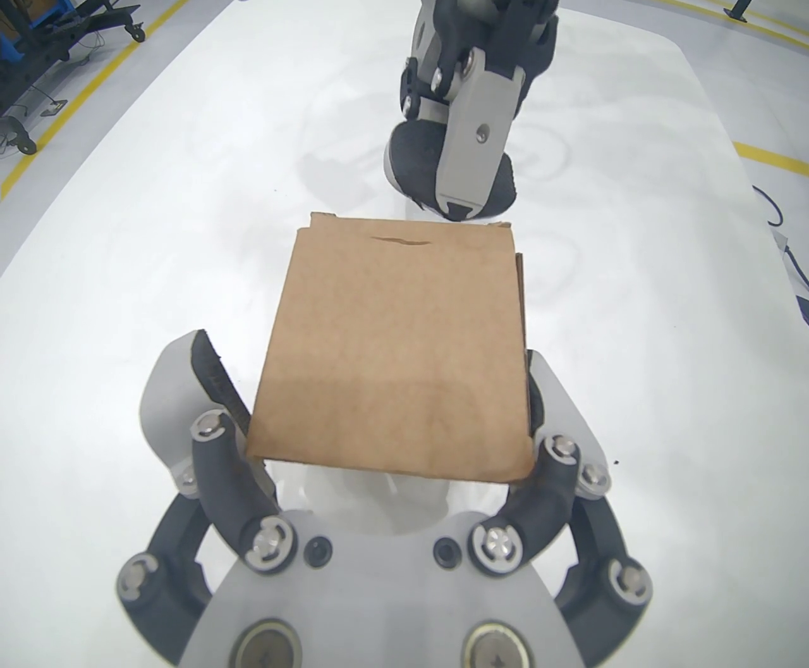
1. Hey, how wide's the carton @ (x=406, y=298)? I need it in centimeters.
8.4 cm
